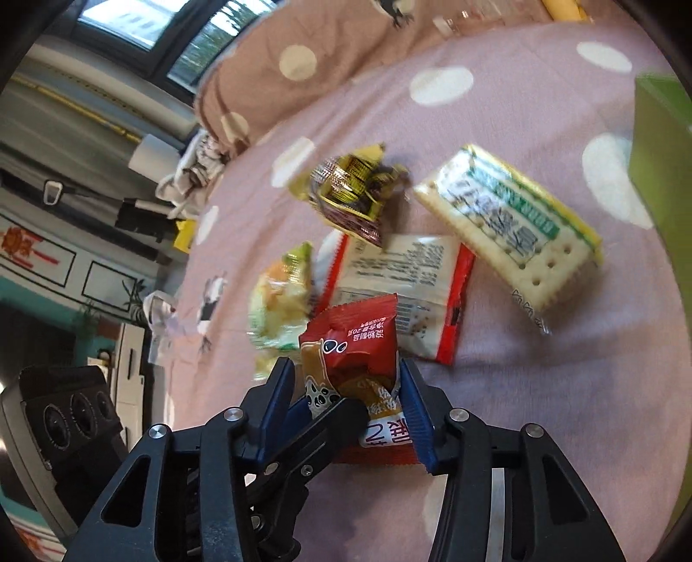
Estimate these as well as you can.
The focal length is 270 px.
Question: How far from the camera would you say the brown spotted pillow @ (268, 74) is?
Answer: 331 mm

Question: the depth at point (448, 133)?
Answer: 161 mm

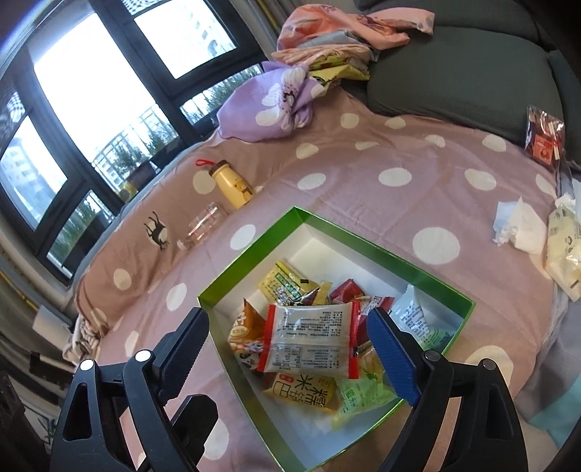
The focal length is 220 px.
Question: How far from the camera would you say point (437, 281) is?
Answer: 155 mm

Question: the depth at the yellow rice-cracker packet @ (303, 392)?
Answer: 184 mm

